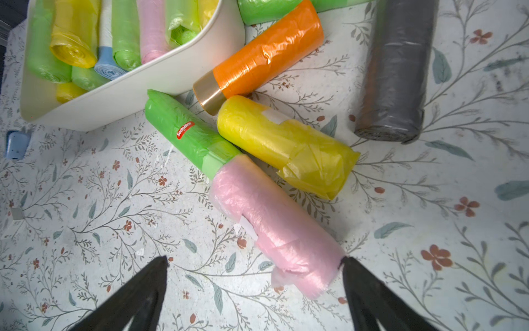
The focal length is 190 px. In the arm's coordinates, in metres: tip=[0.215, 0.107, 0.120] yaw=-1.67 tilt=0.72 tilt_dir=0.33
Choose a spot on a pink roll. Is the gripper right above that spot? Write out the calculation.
Pink roll: at (305, 254)
Where the gripper would land: (283, 241)
Offset right in the picture ≈ 0.018 m
Offset up in the picture ≈ -0.007 m
Picture right, in the arm's axes = (cos(yaw), sin(yaw)) = (cos(-1.67), sin(-1.67)) = (-0.099, -0.995)
Picture up, in the arm's axes = (-sin(yaw), cos(yaw)) = (0.995, -0.099)
Move = offset right × picture right + offset up × picture up = 0.018 × (-0.099, -0.995) + (-0.007) × (0.995, -0.099) = (-0.009, -0.017) m
Goal = tip + move = (0.215, 0.107) + (-0.009, -0.017) = (0.206, 0.090) m
Length of the move = √((-0.009)² + (-0.017)²) = 0.019 m
Lined up (within 0.02 m)? 0.019 < 0.02, so yes
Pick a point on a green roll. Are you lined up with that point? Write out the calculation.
Green roll: at (191, 136)
Where the gripper would land: (283, 241)
Offset right in the picture ≈ -0.104 m
Offset up in the picture ≈ 0.097 m
Picture right, in the arm's axes = (cos(yaw), sin(yaw)) = (cos(-1.67), sin(-1.67)) = (-0.099, -0.995)
Picture up, in the arm's axes = (-sin(yaw), cos(yaw)) = (0.995, -0.099)
Move = offset right × picture right + offset up × picture up = -0.104 × (-0.099, -0.995) + 0.097 × (0.995, -0.099) = (0.107, 0.094) m
Goal = tip + move = (0.215, 0.107) + (0.107, 0.094) = (0.322, 0.201) m
Length of the move = √(0.107² + 0.094²) = 0.142 m
Lined up (within 0.02 m)? 0.142 ≥ 0.02, so no
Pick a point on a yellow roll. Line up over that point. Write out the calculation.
Yellow roll: at (313, 160)
Where the gripper would land: (283, 241)
Offset right in the picture ≈ 0.026 m
Offset up in the picture ≈ 0.063 m
Picture right, in the arm's axes = (cos(yaw), sin(yaw)) = (cos(-1.67), sin(-1.67)) = (-0.099, -0.995)
Picture up, in the arm's axes = (-sin(yaw), cos(yaw)) = (0.995, -0.099)
Move = offset right × picture right + offset up × picture up = 0.026 × (-0.099, -0.995) + 0.063 × (0.995, -0.099) = (0.060, -0.032) m
Goal = tip + move = (0.215, 0.107) + (0.060, -0.032) = (0.275, 0.075) m
Length of the move = √(0.060² + (-0.032)²) = 0.068 m
Lined up already (within 0.02 m)? 0.068 ≥ 0.02, so no
